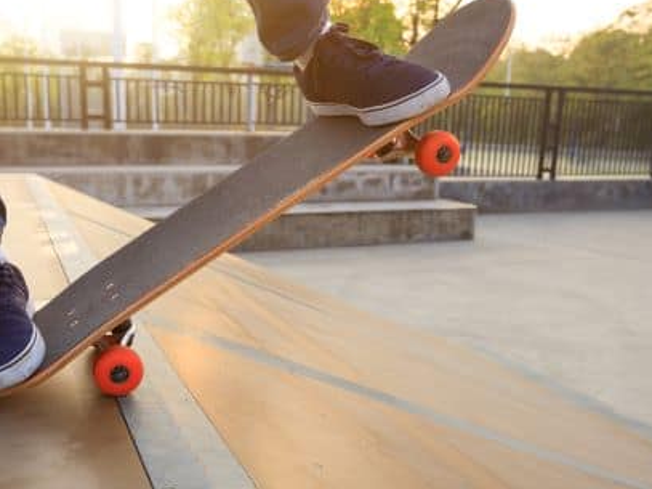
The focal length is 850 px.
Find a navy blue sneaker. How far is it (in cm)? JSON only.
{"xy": [366, 80], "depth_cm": 99.7}
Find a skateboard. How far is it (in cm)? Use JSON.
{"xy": [242, 212], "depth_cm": 94.6}
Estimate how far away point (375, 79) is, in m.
0.987
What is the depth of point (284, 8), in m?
1.017
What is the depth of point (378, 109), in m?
0.980
